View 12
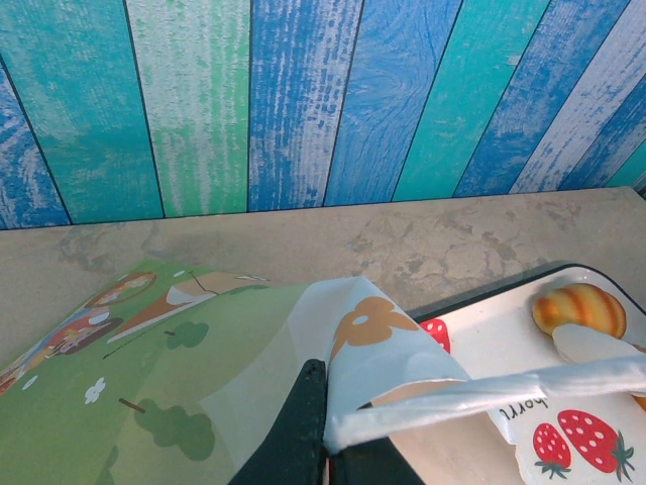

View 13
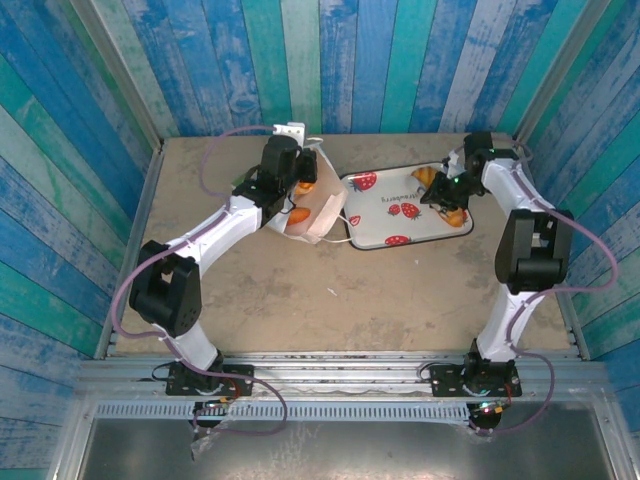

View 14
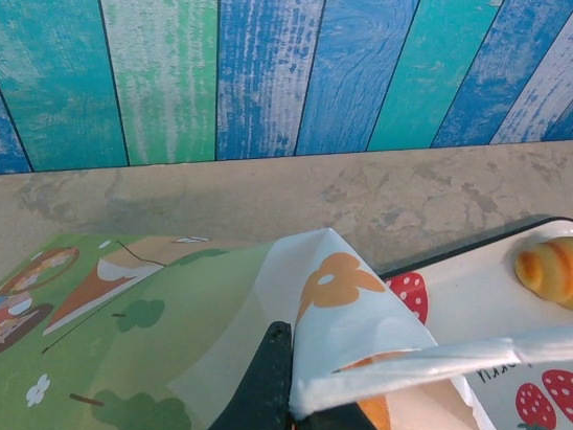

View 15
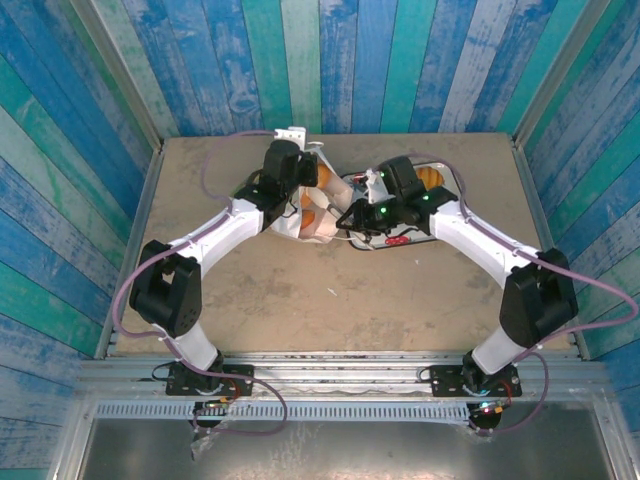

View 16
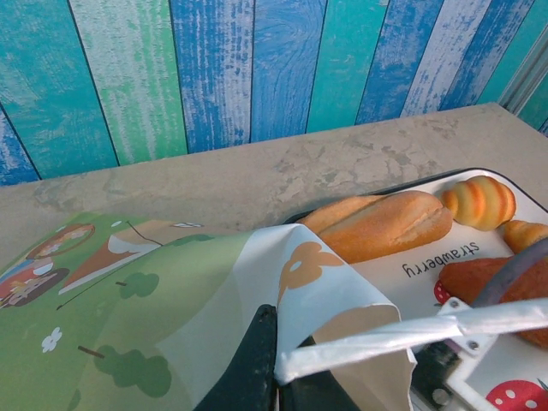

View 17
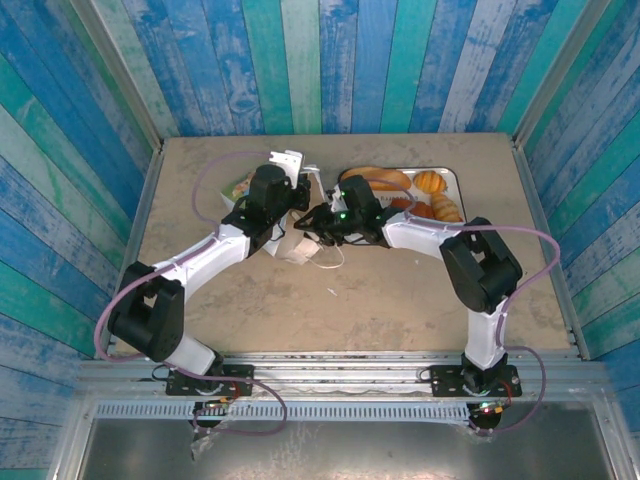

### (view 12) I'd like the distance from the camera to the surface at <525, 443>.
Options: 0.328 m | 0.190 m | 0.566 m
0.328 m

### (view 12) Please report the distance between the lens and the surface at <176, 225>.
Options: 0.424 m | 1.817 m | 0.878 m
0.424 m

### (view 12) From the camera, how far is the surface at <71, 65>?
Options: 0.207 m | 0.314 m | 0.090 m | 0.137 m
0.314 m

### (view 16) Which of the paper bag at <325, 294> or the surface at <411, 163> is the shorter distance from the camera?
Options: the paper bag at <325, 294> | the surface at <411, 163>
the paper bag at <325, 294>

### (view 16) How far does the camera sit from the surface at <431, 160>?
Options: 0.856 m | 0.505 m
0.505 m

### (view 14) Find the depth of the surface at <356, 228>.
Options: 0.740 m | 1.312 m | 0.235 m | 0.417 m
0.417 m

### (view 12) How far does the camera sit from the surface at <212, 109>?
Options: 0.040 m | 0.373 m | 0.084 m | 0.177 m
0.373 m

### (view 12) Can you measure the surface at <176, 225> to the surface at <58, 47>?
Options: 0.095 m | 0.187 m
0.187 m

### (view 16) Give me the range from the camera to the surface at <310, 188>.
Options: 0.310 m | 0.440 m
0.440 m

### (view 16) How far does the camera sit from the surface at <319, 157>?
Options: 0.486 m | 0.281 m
0.486 m

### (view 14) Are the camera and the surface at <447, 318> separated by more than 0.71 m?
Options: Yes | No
No

